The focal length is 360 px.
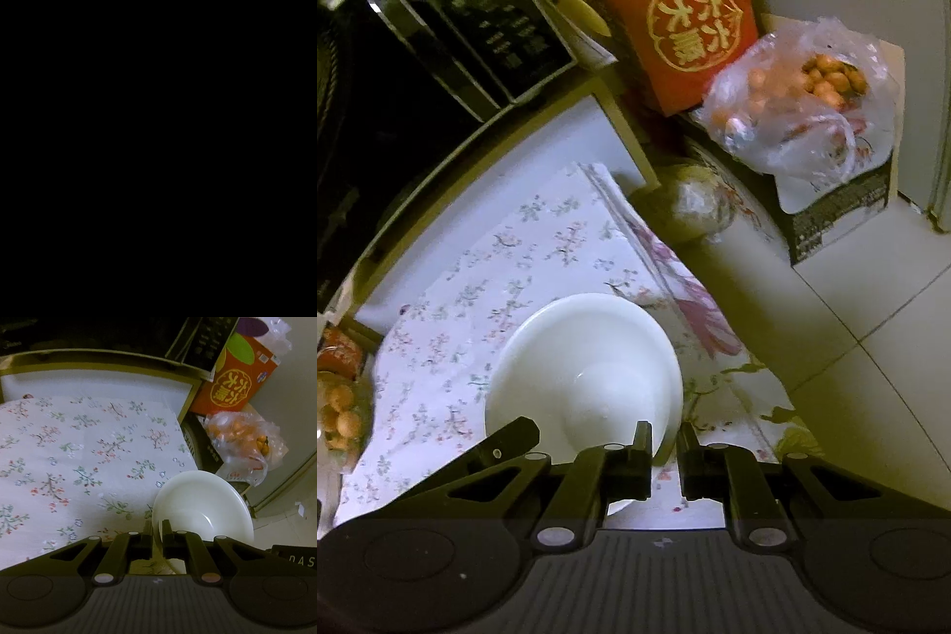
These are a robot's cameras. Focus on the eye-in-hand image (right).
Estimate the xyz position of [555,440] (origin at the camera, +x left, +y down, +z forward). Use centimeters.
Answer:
(4.2, 6.4, 17.9)

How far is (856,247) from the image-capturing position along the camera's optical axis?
536mm

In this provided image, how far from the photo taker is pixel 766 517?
0.056 metres

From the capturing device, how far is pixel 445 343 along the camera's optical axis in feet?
1.222

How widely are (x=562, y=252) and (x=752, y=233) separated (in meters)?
0.424

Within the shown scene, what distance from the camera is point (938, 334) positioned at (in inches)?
16.12

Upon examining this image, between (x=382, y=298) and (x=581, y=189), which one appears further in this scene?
(x=382, y=298)

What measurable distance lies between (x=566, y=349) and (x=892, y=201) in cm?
65.9

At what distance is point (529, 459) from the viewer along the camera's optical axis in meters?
0.085

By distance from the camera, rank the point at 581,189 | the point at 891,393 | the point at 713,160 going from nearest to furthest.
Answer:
the point at 581,189 < the point at 891,393 < the point at 713,160

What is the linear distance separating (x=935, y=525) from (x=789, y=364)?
50.0 centimetres

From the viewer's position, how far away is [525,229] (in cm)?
40.1

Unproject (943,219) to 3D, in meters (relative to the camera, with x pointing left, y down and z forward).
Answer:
(-0.510, -0.178, 0.424)

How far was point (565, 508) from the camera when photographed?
63 millimetres

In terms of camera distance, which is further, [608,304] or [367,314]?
[367,314]

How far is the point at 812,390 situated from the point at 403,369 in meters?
0.564

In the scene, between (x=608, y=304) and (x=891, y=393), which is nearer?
(x=608, y=304)

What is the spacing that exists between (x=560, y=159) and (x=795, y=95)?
0.304 meters

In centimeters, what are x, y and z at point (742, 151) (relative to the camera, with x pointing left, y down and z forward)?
(-13.2, -21.2, 41.0)

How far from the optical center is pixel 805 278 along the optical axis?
21.89 inches

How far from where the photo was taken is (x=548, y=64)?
0.962 feet

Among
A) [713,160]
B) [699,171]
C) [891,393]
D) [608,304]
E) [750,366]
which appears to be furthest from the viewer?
[699,171]

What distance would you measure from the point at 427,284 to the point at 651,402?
43.3 cm
